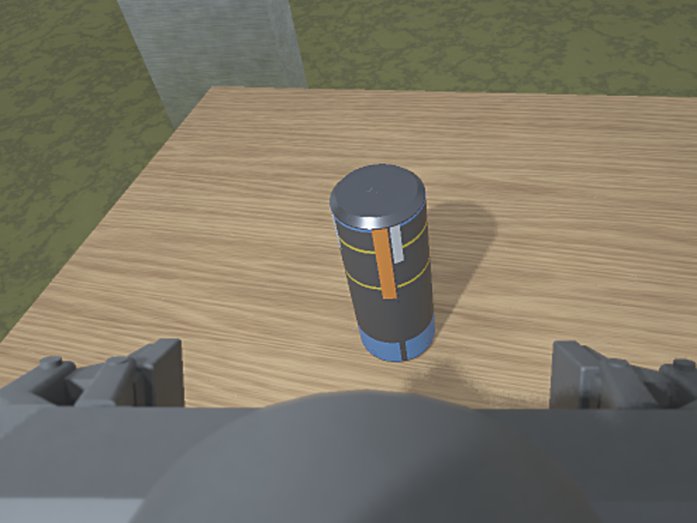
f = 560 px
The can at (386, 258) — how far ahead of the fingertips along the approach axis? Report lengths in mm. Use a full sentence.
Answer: Along the gripper's pointing direction, the can at (386, 258) lies ahead of the fingertips by 157 mm.
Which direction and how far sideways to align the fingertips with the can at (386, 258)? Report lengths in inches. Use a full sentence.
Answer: Compared with the fingertips, the can at (386, 258) sits off to the side by 0.4 in right.
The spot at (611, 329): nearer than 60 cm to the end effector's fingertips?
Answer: Yes.
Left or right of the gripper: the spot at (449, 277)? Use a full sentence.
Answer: Relative to my fingers, the spot at (449, 277) is on my right.
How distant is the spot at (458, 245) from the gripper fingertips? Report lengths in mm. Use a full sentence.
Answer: The separation between the fingertips and the spot at (458, 245) measures 312 mm.
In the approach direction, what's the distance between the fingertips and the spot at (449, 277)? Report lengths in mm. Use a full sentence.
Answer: Depth-wise, along the approach, the spot at (449, 277) lies in front of the fingers by 279 mm.
